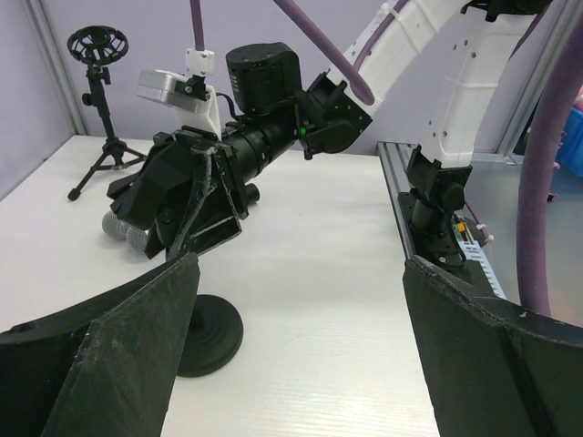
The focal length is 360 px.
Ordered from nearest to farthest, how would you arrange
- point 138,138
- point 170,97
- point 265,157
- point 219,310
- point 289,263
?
point 170,97 < point 265,157 < point 219,310 < point 289,263 < point 138,138

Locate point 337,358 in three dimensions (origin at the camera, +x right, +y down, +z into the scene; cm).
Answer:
(5.0, 16.9, 43.1)

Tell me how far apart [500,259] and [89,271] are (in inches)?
24.97

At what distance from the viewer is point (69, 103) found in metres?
0.80

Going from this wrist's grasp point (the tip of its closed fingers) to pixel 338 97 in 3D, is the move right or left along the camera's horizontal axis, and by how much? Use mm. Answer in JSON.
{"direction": "right", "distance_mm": 44}

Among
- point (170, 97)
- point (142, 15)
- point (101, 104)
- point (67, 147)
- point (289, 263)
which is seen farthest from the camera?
point (67, 147)

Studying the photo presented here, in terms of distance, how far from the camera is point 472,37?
405 mm

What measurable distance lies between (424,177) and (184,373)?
414 millimetres

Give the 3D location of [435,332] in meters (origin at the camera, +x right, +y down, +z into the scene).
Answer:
(0.044, 0.036, 0.112)

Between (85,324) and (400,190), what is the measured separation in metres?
0.69

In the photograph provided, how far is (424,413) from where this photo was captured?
386 mm

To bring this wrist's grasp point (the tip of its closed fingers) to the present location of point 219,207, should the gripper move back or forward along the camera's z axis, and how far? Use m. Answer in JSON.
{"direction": "forward", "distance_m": 0.184}

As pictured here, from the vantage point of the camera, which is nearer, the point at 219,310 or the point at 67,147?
the point at 219,310

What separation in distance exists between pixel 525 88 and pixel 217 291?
2.492 ft

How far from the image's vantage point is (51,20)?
2.332 feet

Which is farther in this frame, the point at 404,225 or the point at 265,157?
the point at 404,225

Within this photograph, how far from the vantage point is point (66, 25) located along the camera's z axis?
715 millimetres

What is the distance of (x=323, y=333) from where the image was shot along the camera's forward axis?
0.46m

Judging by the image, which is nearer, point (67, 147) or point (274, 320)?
point (274, 320)

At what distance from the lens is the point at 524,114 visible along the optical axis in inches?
30.84

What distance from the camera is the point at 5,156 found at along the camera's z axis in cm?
66.4

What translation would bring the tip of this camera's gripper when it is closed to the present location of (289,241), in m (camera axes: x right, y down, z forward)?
(-0.012, 0.018, 0.432)

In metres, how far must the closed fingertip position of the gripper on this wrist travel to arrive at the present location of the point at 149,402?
0.07

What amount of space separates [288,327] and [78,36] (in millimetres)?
598

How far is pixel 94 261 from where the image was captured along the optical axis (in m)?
0.53

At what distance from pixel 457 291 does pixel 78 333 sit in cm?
9.5

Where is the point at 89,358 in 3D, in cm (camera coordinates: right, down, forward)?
(-4.4, 2.9, 7.5)
